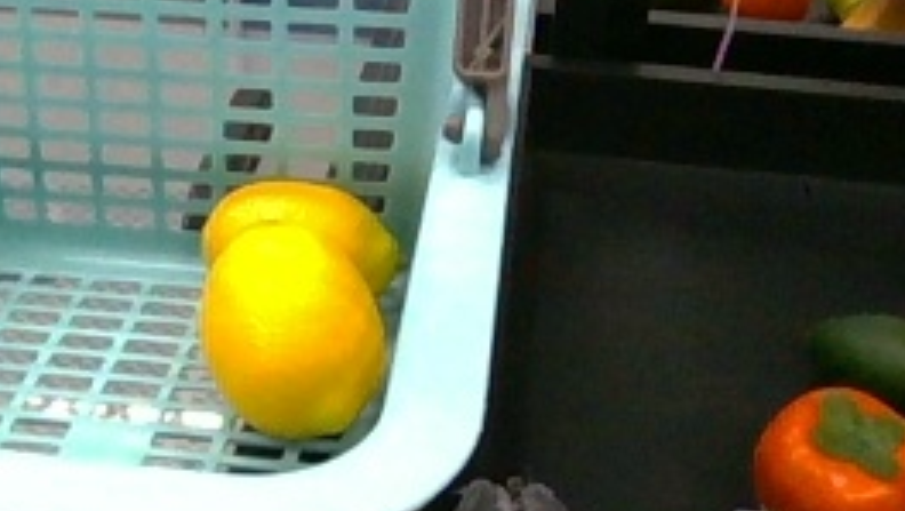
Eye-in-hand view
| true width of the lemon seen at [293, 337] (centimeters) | 6 |
